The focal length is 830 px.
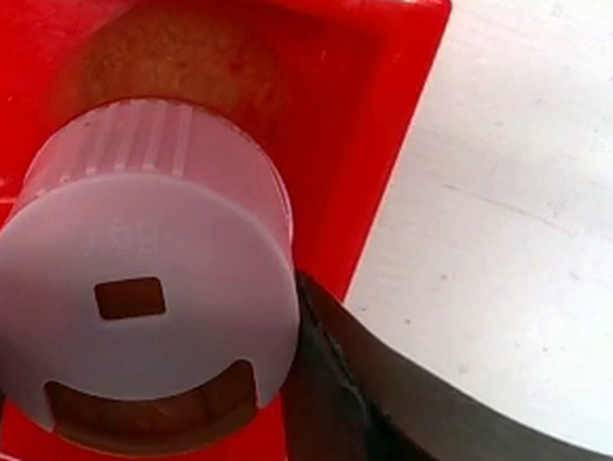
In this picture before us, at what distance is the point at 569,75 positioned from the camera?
0.239 meters

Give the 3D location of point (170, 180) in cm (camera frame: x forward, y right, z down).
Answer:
(11.0, -1.8, -0.7)

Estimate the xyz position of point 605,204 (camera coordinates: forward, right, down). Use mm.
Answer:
(252, 85, -8)

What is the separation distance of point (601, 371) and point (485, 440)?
0.676 ft

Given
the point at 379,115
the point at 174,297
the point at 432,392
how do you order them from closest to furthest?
1. the point at 432,392
2. the point at 174,297
3. the point at 379,115

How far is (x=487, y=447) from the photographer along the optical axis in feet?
0.250

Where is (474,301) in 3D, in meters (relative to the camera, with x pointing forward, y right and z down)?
(0.259, 0.049, 0.021)

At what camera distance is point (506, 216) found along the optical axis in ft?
0.823

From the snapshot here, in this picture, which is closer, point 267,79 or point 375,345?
point 375,345

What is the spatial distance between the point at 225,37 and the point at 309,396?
77mm

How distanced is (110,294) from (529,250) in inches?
6.62

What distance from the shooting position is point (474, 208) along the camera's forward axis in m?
0.249

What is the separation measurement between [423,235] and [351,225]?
0.295ft

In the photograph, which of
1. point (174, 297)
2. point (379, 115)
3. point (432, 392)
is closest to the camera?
point (432, 392)

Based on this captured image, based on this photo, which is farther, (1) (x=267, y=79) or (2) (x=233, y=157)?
(1) (x=267, y=79)

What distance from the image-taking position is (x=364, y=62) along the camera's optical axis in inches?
6.10

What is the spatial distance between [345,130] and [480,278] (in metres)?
0.111

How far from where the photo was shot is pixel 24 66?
0.221 m

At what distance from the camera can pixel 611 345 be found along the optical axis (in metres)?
0.268

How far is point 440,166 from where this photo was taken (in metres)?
0.244

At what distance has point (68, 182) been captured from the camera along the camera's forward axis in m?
0.109

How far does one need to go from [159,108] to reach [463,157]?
0.136 meters

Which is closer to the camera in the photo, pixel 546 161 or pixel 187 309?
pixel 187 309
